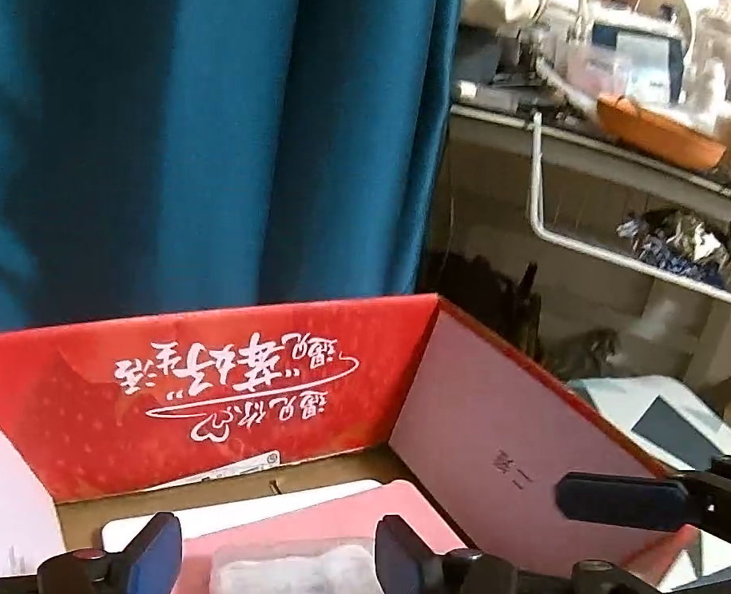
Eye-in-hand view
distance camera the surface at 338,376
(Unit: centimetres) 37.5
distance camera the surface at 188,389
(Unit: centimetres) 32.2
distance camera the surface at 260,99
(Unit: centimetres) 36.5
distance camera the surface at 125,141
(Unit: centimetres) 34.1
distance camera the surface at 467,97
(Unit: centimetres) 53.7
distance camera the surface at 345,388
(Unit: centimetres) 38.3
